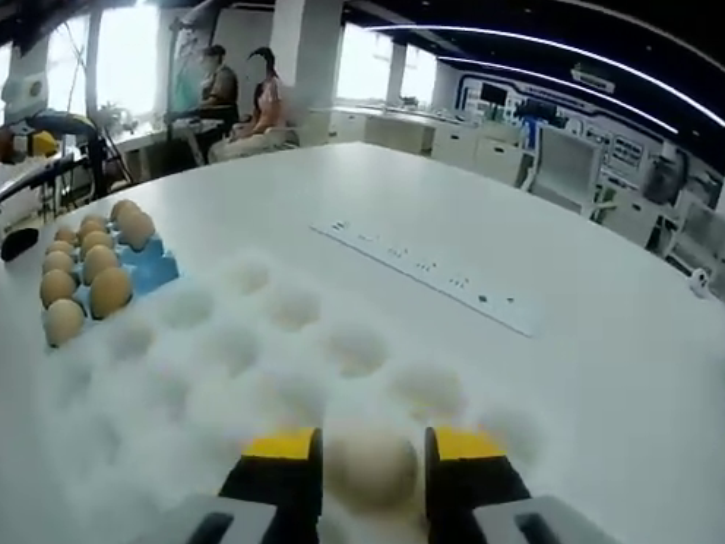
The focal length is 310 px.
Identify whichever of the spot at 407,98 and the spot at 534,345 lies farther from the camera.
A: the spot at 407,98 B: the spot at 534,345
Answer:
A: the spot at 407,98
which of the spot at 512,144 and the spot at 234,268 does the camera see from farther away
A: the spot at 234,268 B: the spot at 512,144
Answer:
B: the spot at 512,144
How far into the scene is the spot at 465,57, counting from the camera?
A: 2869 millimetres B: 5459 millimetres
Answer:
B: 5459 millimetres
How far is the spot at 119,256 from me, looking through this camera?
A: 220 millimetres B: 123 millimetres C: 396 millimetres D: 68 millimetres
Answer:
A: 220 millimetres
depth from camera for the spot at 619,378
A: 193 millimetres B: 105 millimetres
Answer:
A: 193 millimetres
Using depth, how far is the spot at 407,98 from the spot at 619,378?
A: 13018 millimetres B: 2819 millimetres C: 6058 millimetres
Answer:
C: 6058 millimetres
